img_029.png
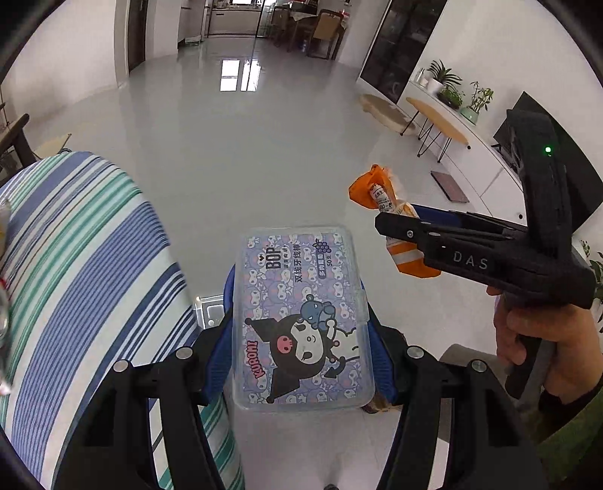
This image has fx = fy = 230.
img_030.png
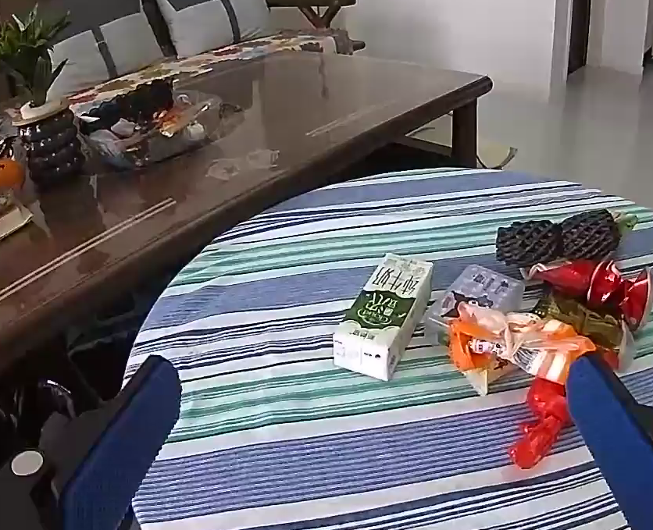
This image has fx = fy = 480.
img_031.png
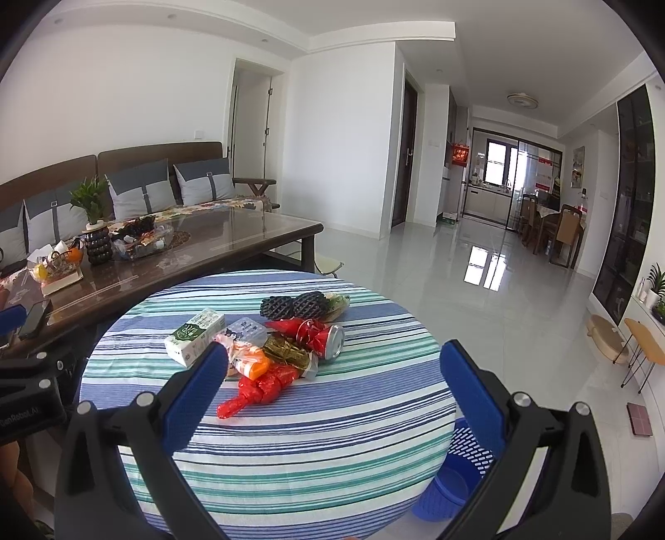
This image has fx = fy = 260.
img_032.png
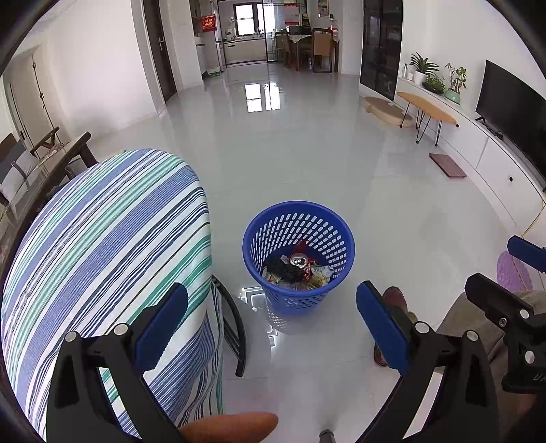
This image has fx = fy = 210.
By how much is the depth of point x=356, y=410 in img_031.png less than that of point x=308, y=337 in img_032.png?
0.246 m.
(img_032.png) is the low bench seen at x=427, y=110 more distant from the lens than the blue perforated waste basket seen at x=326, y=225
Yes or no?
Yes.
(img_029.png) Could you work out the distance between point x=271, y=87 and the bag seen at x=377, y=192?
1.809 m.
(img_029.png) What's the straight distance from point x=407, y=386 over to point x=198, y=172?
0.961 m.
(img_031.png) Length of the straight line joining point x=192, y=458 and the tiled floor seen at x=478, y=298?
1.875 m.
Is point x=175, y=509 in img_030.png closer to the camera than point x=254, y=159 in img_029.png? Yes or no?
Yes.
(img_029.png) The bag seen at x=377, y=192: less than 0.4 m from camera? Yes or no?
Yes.
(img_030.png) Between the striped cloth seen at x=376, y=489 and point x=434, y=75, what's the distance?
0.978 m.
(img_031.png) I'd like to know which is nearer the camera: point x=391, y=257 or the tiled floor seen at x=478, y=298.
The tiled floor seen at x=478, y=298.
